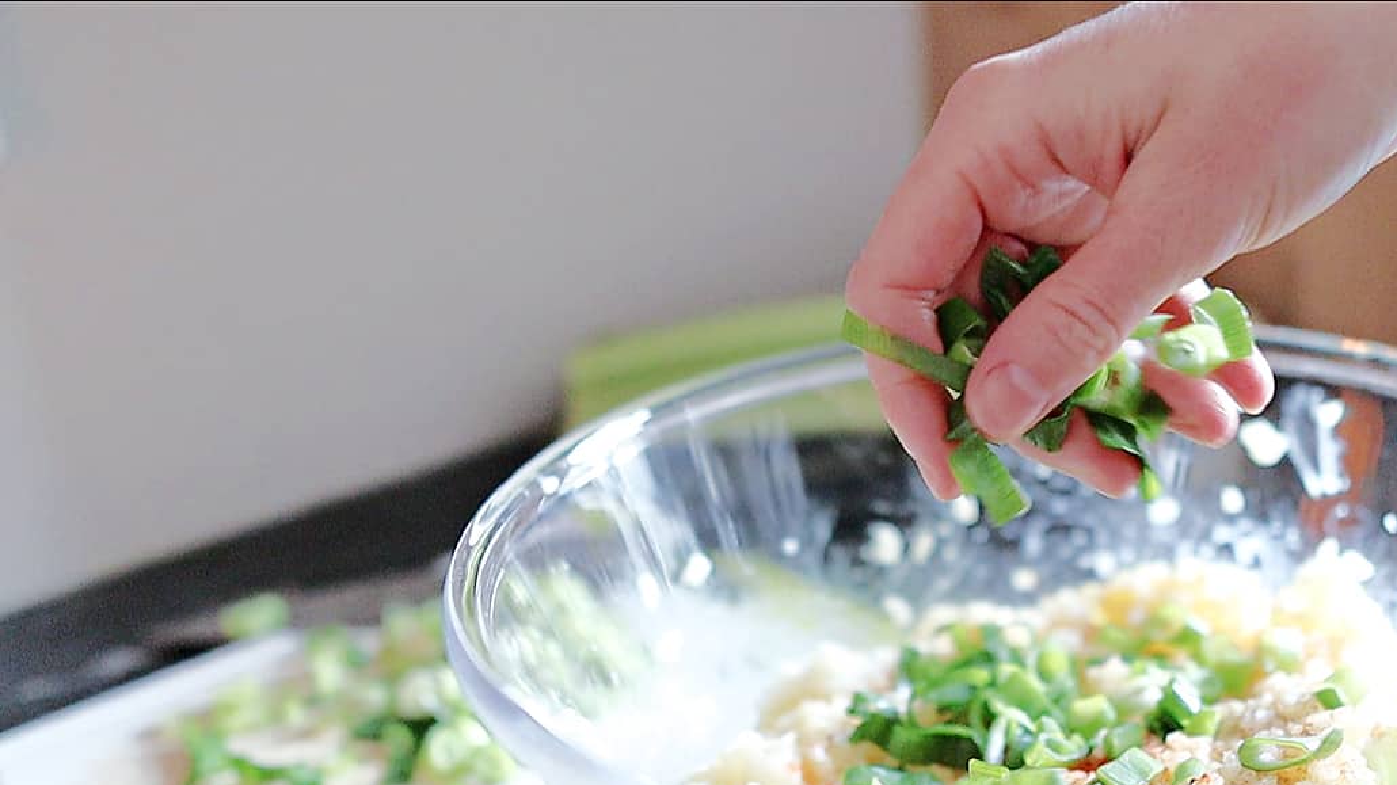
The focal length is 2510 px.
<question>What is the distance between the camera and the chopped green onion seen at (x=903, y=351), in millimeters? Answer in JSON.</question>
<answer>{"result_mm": 550}</answer>
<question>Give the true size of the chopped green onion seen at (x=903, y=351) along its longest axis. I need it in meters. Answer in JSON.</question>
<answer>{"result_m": 0.030}</answer>
